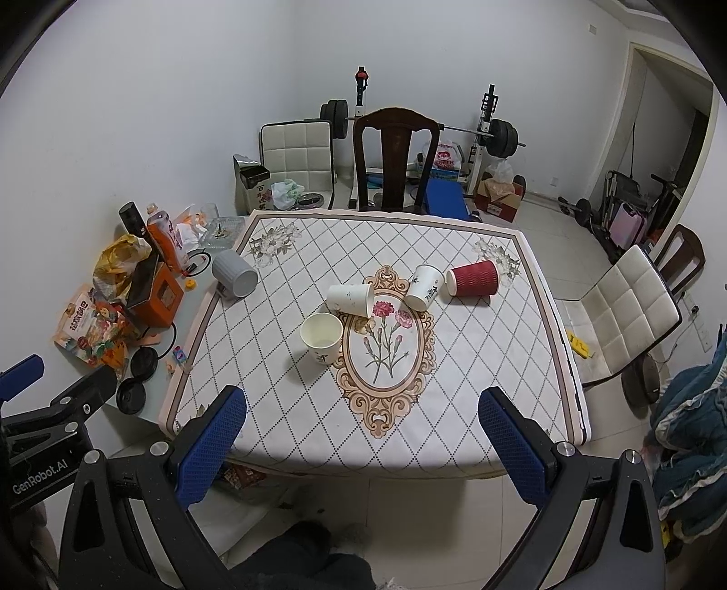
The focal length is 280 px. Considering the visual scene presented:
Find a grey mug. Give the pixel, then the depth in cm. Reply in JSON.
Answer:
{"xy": [234, 273], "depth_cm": 58.4}

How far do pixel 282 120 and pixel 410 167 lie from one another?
114.0 centimetres

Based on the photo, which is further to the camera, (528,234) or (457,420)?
(528,234)

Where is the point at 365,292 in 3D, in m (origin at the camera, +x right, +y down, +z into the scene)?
(0.008, -0.032, 0.560)

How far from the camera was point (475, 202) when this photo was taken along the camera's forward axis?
2.155m

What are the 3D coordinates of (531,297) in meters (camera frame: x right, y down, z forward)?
(0.453, -0.027, 0.650)

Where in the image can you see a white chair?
(627,309)

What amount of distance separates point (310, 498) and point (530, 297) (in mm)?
1042

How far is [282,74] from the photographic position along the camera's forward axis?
1.349 meters

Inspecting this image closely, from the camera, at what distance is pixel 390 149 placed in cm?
121.8

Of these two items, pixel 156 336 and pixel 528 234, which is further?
pixel 528 234

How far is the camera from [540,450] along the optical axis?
69 mm

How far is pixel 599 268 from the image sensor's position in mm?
1835

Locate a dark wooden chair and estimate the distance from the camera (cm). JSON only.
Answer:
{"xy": [395, 159], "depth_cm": 125.1}

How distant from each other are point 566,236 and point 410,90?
1919mm

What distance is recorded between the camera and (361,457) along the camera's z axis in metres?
0.430

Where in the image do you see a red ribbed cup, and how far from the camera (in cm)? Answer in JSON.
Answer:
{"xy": [473, 278], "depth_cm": 59.6}

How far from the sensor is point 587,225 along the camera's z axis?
2.188 m

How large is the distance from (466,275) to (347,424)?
407 mm

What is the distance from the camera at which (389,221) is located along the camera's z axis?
2.678ft

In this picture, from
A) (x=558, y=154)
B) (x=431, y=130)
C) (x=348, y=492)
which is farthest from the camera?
(x=558, y=154)

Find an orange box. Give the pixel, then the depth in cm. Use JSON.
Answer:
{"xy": [157, 295], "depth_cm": 53.1}
